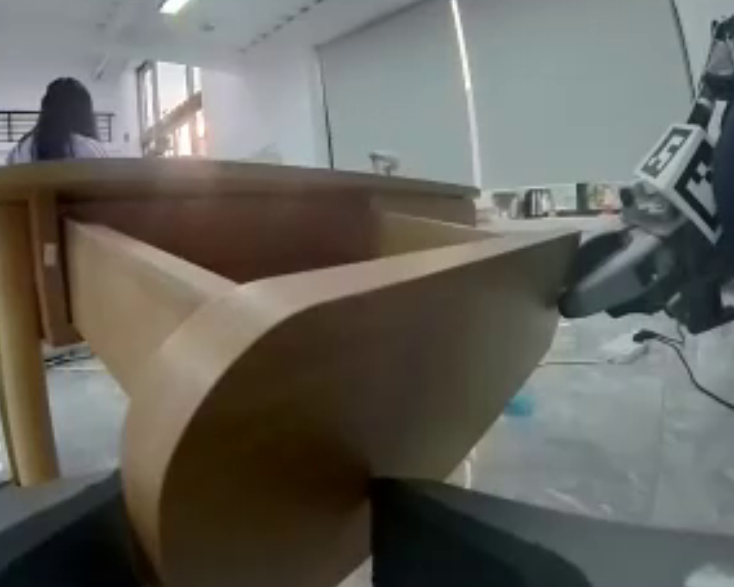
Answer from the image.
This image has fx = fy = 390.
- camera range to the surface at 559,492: 57.6 cm.
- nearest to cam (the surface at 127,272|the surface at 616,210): The surface at 127,272.
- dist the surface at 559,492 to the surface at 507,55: 362.1 cm.
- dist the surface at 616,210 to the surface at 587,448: 291.7 cm.
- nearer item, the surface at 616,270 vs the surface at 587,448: The surface at 616,270.
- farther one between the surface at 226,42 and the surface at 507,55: The surface at 226,42.
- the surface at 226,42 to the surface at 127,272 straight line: 545.1 cm.
